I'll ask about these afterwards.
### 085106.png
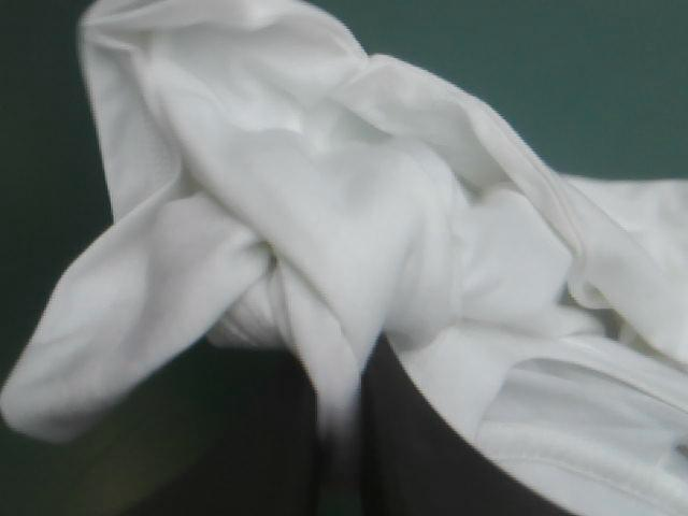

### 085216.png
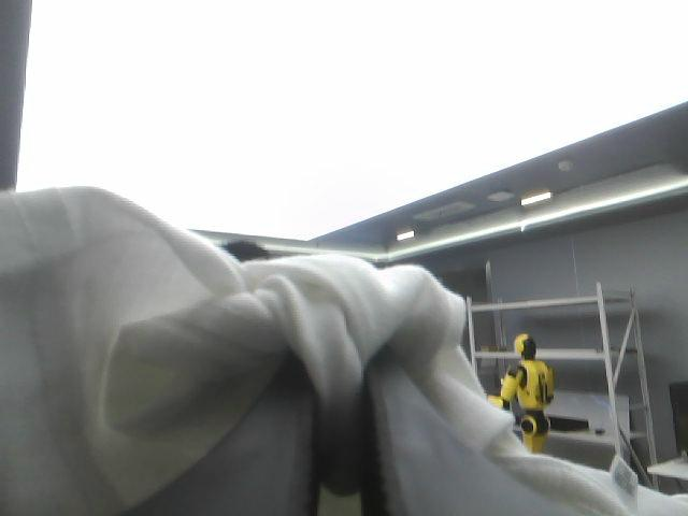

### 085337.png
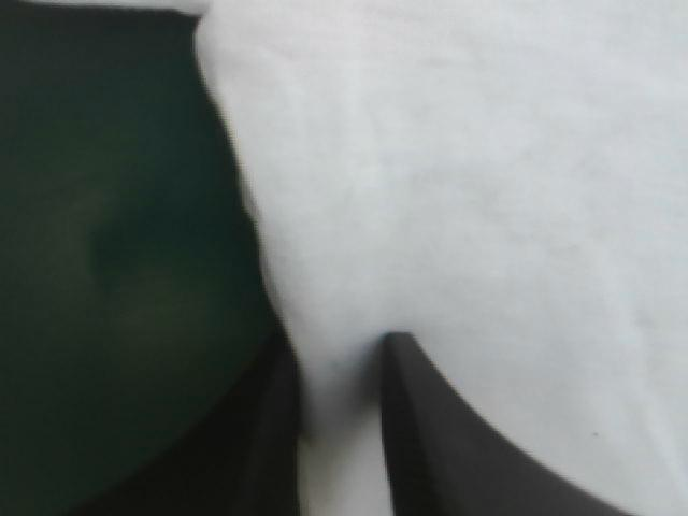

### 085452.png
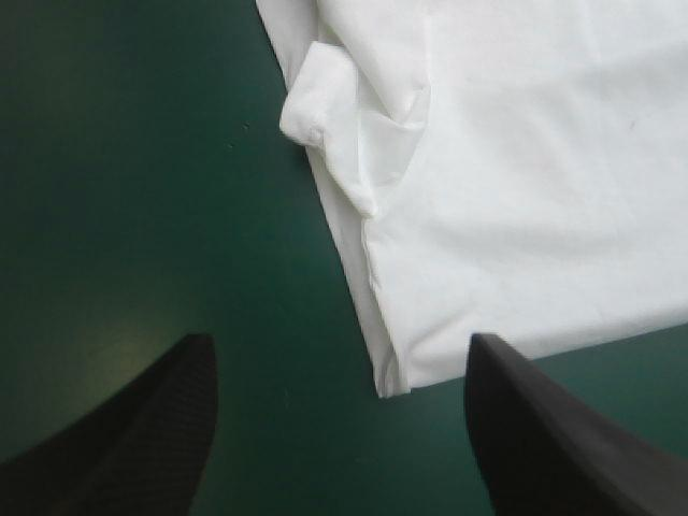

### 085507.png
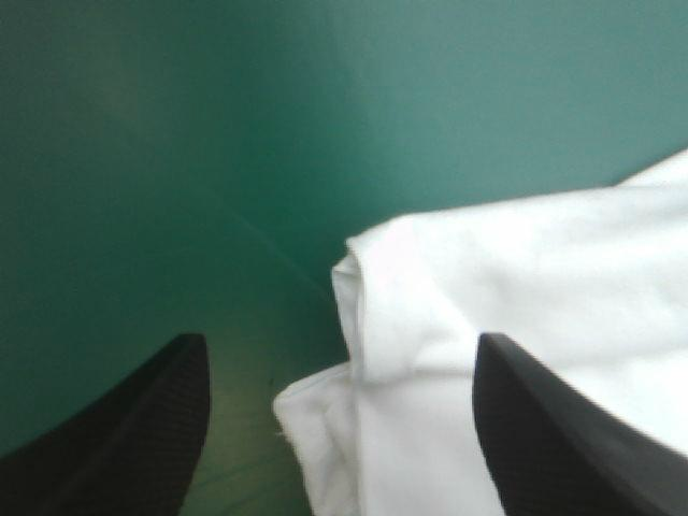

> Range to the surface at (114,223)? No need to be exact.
0.20 m.
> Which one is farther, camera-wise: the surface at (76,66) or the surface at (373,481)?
The surface at (76,66).
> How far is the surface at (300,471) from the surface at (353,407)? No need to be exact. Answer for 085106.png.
0.03 m.
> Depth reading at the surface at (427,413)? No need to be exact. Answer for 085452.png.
0.28 m.
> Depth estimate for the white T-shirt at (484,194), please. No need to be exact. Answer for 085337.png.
0.10 m.
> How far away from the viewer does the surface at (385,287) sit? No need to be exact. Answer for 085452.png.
0.28 m.
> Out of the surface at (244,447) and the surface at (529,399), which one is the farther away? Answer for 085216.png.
The surface at (529,399).
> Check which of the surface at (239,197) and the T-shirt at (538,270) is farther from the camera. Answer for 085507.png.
The surface at (239,197).
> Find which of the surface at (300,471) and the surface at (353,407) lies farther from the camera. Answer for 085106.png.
The surface at (353,407).
